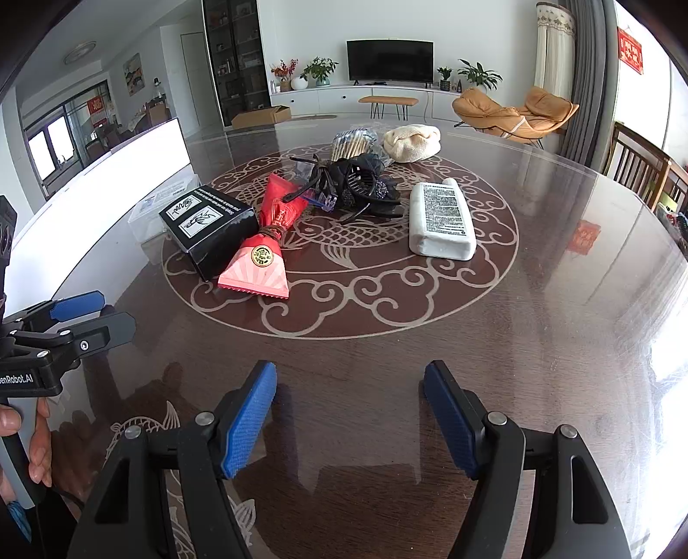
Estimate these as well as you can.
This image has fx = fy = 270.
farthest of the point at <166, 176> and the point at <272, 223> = point at <166, 176>
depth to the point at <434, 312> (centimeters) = 14.9
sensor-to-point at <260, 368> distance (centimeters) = 10.7
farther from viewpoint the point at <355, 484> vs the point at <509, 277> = point at <509, 277>
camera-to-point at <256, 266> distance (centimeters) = 15.9
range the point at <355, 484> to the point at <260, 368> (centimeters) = 6.6
